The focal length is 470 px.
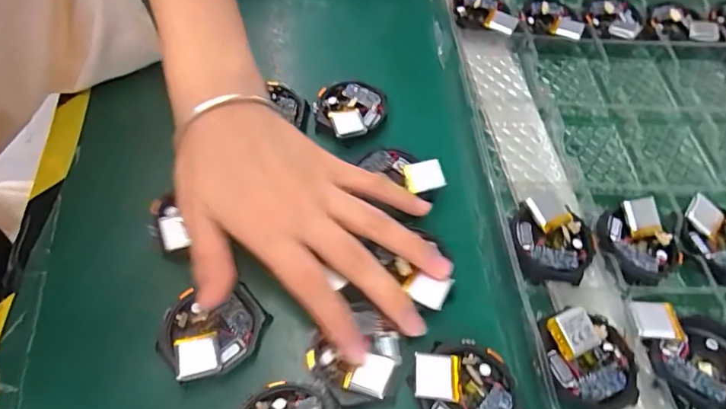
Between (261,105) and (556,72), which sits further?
(556,72)

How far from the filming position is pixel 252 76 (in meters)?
0.266

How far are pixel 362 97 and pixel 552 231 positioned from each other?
0.515 feet

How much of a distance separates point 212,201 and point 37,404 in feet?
0.506

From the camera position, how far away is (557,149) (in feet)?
1.089

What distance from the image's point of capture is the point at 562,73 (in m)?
0.376

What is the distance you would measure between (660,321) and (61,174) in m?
0.365

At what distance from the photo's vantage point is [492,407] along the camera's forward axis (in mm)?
230

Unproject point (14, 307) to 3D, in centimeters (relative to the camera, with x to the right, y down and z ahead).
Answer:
(-18.9, 5.6, 24.9)

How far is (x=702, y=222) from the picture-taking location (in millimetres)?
301

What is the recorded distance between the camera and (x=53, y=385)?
26.7 cm

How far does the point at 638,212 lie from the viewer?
0.288 metres

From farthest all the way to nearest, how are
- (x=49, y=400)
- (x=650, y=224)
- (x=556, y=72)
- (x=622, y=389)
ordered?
(x=556, y=72) > (x=650, y=224) > (x=49, y=400) > (x=622, y=389)

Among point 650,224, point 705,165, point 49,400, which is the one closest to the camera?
point 49,400

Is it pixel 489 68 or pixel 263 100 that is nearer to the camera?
pixel 263 100

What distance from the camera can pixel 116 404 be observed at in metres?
0.272

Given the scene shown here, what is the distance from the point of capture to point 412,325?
0.246 meters

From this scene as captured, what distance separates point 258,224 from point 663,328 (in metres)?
0.222

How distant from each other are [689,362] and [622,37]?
265 millimetres

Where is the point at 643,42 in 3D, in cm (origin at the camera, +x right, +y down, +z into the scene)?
(22.9, -13.2, 38.6)

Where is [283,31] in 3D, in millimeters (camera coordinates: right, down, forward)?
(-78, -170, 459)

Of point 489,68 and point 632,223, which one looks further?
point 489,68

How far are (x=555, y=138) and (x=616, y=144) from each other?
45mm
